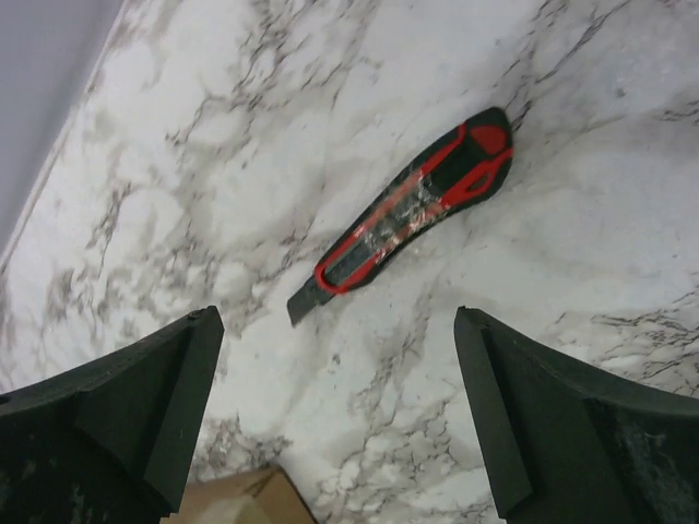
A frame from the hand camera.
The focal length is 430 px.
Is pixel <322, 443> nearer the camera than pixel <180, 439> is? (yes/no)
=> No.
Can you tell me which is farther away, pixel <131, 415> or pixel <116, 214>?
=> pixel <116, 214>
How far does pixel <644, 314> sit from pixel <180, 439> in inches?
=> 8.7
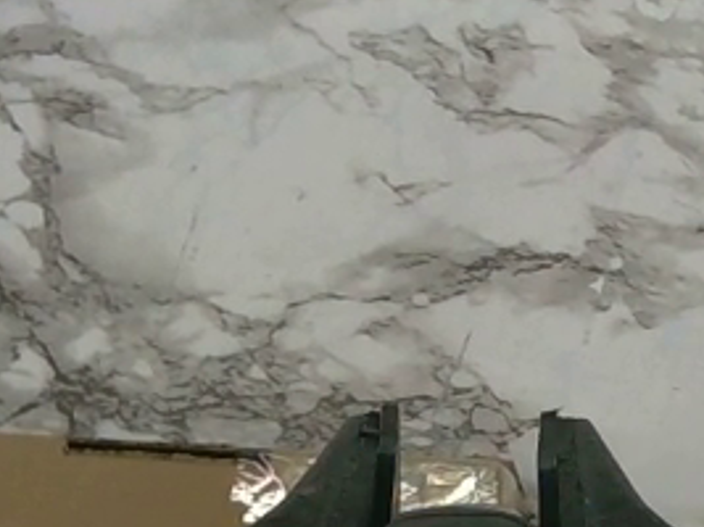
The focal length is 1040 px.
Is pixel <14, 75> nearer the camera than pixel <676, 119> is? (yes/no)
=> No.
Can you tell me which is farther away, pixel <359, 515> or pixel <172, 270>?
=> pixel <172, 270>
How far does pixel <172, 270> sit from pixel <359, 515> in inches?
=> 10.9
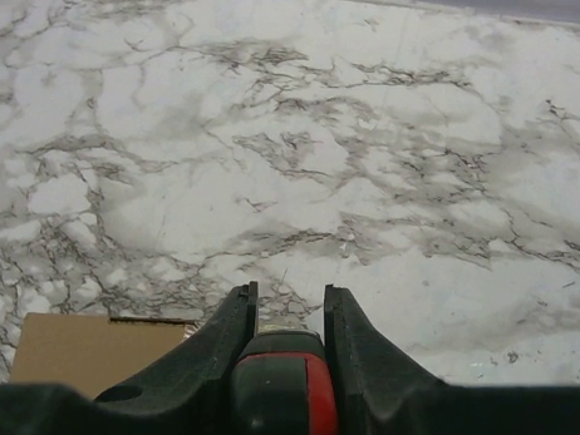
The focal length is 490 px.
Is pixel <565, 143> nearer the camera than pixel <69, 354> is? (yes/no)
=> No.
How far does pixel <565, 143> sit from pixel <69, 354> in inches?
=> 15.0
